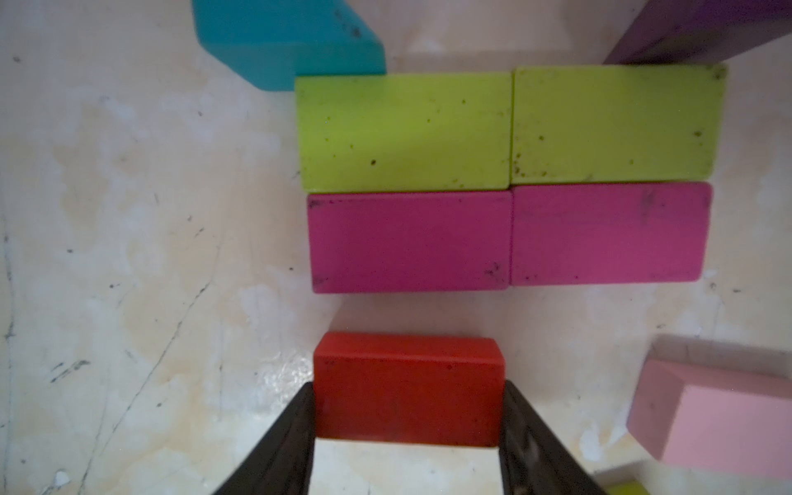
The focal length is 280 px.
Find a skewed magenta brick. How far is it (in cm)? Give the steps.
Location: (405, 241)
Endpoints: (309, 244), (510, 240)
Apparent span = √((510 - 309)² + (244 - 240)²) = 201 px
Physical span ≈ 6.0 cm
Distance = focal length × physical span / apparent span = 280 × 6.0 / 201 = 8.4 cm
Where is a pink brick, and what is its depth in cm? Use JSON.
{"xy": [710, 418], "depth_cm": 9.5}
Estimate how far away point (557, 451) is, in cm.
6.9
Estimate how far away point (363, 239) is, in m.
0.082
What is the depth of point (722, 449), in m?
0.097
